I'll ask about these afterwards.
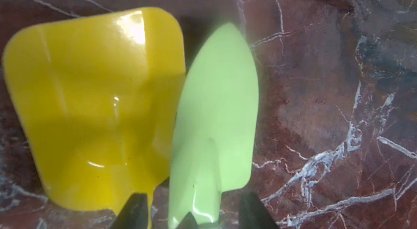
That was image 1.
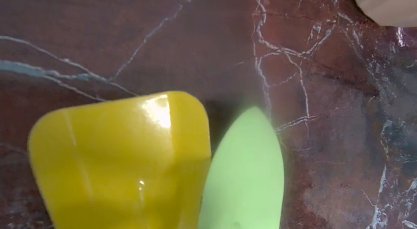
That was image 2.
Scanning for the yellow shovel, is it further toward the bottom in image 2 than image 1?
yes
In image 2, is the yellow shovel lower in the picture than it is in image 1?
yes
